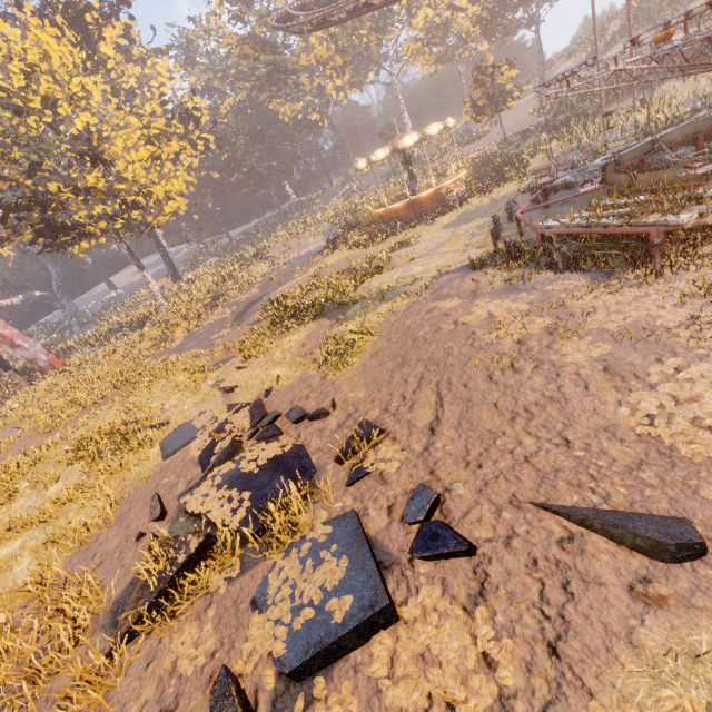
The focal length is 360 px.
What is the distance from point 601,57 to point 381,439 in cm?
5937

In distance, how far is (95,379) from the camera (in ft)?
72.7

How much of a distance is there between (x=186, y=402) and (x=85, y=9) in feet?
139

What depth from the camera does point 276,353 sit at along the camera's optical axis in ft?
39.9

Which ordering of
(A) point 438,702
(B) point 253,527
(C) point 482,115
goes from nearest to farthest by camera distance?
(A) point 438,702 < (B) point 253,527 < (C) point 482,115

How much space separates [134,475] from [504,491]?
29.4ft

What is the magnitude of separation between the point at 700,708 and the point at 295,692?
3.37 m

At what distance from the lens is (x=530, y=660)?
3.14 meters

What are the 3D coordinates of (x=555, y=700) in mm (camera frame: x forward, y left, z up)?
(2879, -1615, -2784)

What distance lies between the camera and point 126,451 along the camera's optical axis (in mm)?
10547

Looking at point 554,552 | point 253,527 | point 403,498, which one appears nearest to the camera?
point 554,552

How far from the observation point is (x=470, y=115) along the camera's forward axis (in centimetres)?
3566

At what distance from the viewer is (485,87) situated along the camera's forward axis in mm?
33625

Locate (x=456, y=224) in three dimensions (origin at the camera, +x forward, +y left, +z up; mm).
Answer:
(18938, -5356, 7013)

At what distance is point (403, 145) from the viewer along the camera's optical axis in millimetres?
24125

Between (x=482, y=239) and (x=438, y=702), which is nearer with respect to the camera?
(x=438, y=702)

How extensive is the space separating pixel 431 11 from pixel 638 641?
6936 centimetres

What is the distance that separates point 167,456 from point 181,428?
1.30 meters

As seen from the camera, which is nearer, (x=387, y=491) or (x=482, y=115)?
(x=387, y=491)

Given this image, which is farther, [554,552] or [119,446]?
[119,446]

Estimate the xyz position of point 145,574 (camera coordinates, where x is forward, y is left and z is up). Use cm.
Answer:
(544, 322, -334)

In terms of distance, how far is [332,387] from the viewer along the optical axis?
29.5 feet

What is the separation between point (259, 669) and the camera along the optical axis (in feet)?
13.0
